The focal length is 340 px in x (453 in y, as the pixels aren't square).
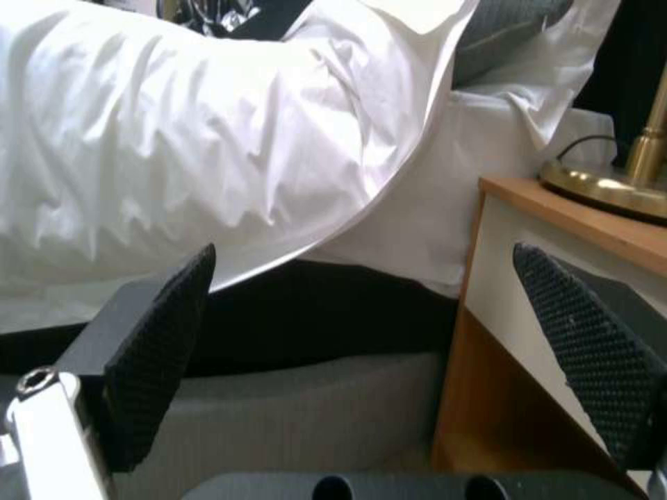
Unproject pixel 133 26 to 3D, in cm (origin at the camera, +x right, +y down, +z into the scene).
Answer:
(-23.8, -20.0, 39.9)

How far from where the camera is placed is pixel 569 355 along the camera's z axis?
0.09 metres

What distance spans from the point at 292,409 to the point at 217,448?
12.3 cm

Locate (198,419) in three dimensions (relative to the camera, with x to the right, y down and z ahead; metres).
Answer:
(-0.205, 0.190, 0.508)

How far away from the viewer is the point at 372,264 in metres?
0.51

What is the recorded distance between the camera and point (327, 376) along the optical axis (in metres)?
0.58

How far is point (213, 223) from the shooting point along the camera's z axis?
1.310 feet

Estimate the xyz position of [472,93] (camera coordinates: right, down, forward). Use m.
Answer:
(0.221, -0.190, 0.543)

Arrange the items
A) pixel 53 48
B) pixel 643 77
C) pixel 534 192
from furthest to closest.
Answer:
pixel 643 77 → pixel 534 192 → pixel 53 48

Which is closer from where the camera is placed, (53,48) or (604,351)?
(604,351)

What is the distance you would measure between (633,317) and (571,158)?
0.57 meters

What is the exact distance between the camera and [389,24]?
0.40m

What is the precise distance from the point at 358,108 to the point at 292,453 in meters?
0.43

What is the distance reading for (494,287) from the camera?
502 millimetres

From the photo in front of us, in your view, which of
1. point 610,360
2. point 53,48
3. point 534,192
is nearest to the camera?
point 610,360

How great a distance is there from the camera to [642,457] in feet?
0.25

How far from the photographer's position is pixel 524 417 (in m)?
0.68

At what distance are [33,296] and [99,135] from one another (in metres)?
0.17

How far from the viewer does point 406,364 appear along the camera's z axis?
2.059ft

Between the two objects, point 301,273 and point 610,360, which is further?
point 301,273

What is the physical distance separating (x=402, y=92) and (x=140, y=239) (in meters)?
0.33

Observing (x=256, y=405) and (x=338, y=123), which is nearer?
(x=338, y=123)

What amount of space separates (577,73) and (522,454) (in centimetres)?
50.8
